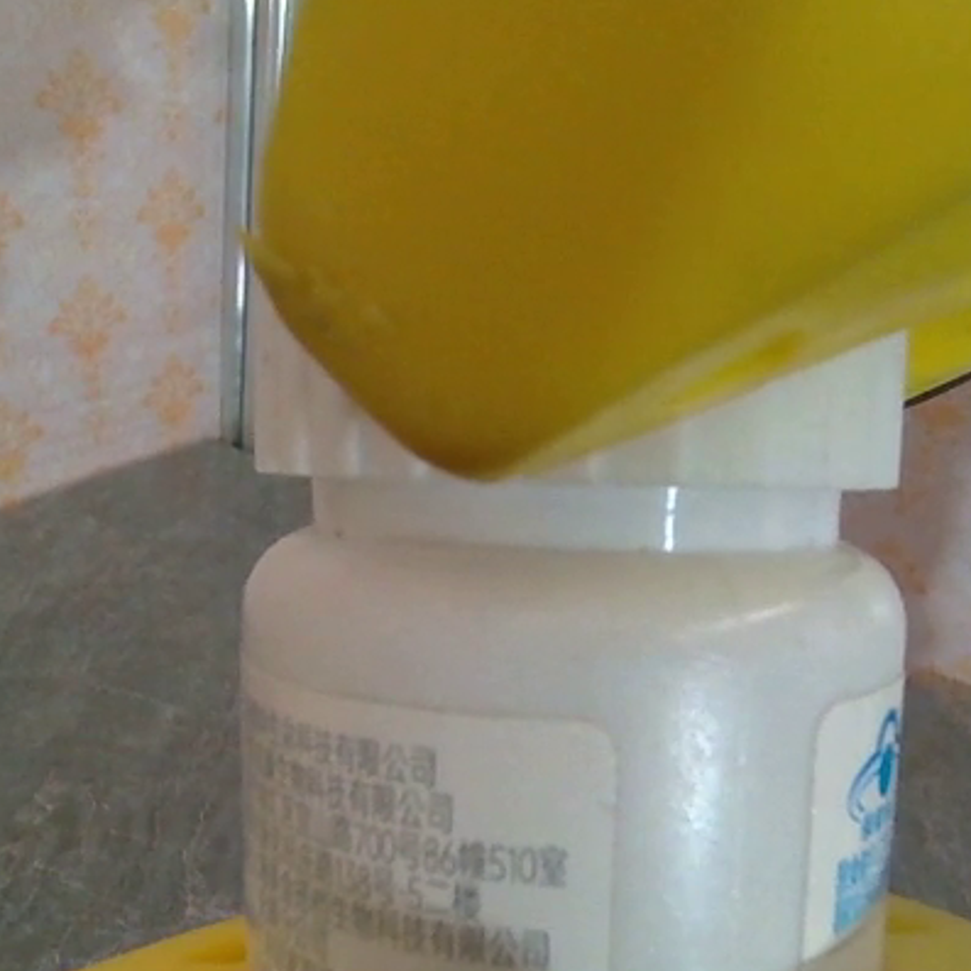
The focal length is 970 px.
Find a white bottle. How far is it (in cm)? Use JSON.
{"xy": [571, 722], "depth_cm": 5.0}
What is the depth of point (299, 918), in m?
0.057
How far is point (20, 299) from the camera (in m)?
0.549
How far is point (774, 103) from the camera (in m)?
0.029
